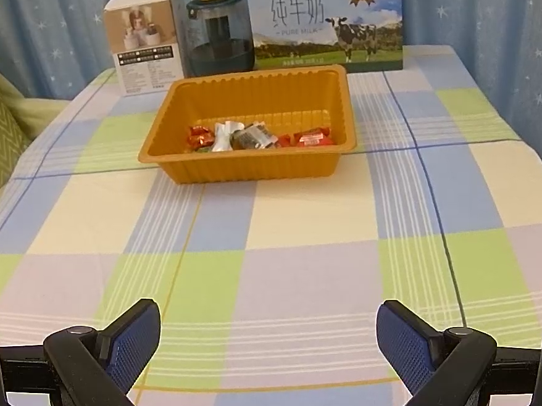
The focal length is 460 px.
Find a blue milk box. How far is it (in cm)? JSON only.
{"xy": [325, 16], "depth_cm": 77.9}
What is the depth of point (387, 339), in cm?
11.5
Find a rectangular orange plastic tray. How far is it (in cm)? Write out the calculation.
Pixel: (247, 165)
Opposite edges: (147, 133), (354, 118)
Span in pixels = √((354 - 147)² + (133 - 118)²) = 208 px
True span ≈ 27.7 cm
Distance from the camera = focal length · true span / span in pixels = 460 · 27.7 / 208 = 61.3 cm
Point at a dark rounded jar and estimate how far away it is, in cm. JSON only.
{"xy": [219, 42], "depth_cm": 83.5}
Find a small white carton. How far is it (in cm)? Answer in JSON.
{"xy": [144, 48], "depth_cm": 82.8}
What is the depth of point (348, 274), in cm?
46.6
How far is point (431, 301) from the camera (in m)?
0.42
